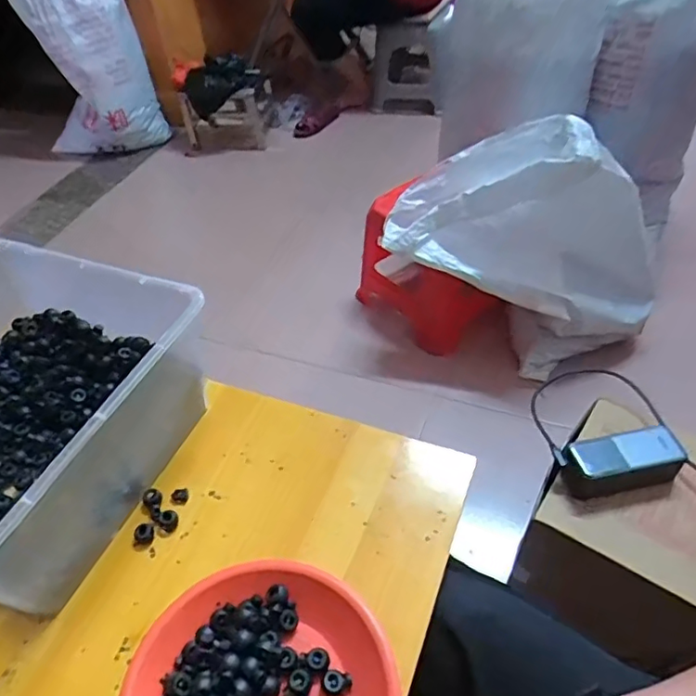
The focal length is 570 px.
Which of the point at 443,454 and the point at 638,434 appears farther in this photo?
the point at 638,434

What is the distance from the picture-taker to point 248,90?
166.2 centimetres

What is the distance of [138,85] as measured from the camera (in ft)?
5.556

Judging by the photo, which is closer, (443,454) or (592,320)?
(443,454)

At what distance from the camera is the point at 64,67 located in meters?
1.592

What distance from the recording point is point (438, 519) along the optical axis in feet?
1.652

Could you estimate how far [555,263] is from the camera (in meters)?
1.086

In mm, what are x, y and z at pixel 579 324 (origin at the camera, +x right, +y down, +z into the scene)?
(448, -45, 1121)

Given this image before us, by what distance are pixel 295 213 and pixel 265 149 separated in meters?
0.272

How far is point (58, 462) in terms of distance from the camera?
39.9 centimetres

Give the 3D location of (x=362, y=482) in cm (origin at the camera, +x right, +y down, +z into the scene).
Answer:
(1.3, 12.7, 53.6)

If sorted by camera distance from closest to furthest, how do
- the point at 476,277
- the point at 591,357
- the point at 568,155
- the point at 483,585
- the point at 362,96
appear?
the point at 483,585, the point at 568,155, the point at 476,277, the point at 591,357, the point at 362,96

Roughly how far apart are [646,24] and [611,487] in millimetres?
788

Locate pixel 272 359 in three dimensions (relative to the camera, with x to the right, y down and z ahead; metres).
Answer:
(-0.165, 0.026, 1.236)

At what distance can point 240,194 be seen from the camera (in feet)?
6.537

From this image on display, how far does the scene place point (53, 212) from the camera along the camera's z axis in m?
1.677

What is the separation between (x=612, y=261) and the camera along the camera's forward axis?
1138 millimetres

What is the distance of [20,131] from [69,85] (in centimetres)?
29.2

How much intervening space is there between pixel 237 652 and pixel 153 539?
0.138 metres

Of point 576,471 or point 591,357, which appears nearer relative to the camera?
point 576,471

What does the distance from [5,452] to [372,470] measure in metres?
0.368

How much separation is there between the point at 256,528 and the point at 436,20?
1.295 m

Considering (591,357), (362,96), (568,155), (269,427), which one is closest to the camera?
(269,427)
